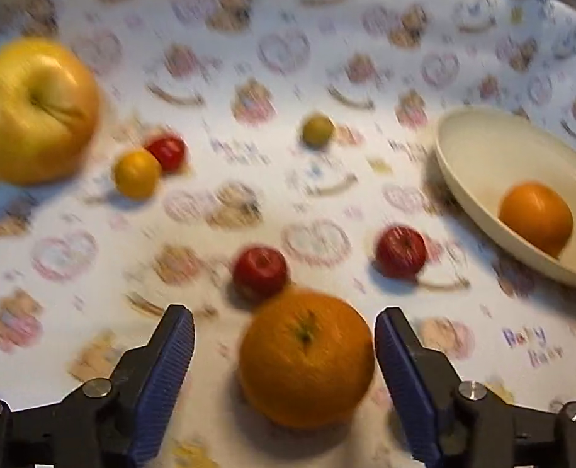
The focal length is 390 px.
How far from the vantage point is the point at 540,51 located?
0.28 m

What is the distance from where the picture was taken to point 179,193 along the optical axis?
217 mm

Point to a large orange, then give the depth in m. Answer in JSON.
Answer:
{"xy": [306, 360], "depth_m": 0.117}

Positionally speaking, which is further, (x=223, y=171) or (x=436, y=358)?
(x=223, y=171)

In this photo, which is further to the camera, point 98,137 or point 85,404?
point 98,137

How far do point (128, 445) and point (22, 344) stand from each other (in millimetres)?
111

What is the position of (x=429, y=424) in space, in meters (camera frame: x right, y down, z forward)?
(0.030, 0.041, 0.072)

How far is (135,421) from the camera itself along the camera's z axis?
69 millimetres

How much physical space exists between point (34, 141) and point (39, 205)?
4.5cm

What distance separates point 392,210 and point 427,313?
0.07 metres

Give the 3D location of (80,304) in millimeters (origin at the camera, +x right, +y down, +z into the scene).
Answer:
(-95, 33, 157)

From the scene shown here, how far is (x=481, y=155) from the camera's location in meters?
0.28

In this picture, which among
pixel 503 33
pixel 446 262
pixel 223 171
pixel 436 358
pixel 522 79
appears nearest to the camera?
pixel 436 358

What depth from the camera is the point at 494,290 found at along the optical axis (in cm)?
19.5

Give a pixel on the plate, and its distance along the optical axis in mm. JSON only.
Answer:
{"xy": [472, 146], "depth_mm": 285}

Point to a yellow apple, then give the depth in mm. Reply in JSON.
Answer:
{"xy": [31, 111], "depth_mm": 165}

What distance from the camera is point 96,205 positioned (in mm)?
202

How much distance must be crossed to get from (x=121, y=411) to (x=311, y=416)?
6.6 cm

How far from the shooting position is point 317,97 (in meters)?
0.28

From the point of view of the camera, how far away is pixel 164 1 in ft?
0.68
